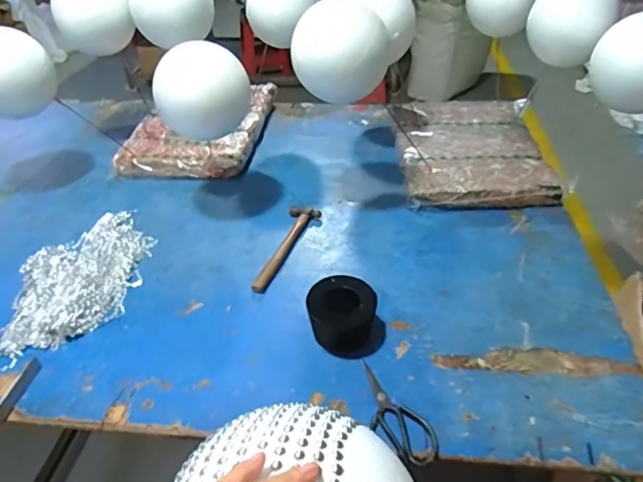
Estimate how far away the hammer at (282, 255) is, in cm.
103.2
